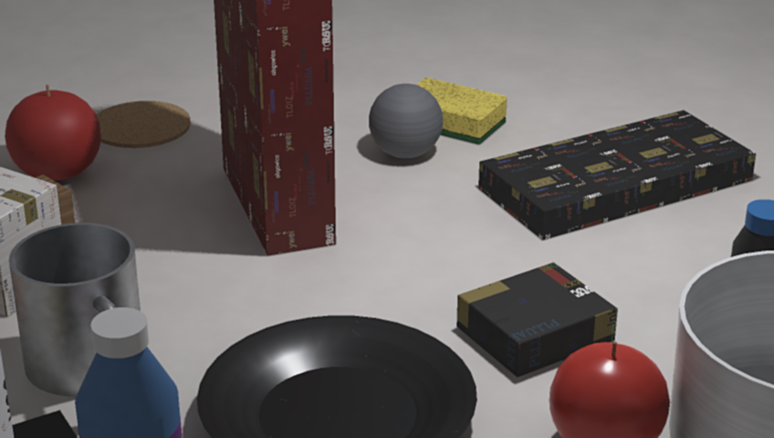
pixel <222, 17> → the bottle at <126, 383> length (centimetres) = 47.9
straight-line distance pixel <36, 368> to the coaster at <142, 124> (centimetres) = 41.1
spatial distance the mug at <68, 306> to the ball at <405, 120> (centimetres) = 40.7
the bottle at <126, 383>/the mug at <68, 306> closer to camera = bottle
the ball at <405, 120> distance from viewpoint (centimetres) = 127.7
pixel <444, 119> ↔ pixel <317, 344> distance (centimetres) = 37.1
